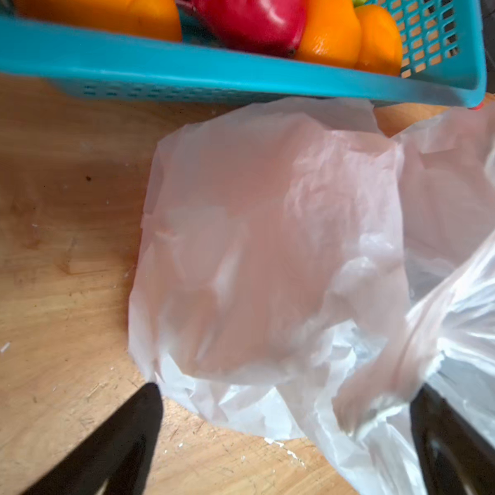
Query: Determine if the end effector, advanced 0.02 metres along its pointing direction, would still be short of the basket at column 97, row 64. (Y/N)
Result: Y
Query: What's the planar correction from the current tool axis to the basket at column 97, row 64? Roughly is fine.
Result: Move 5 centimetres to the left and 9 centimetres up.
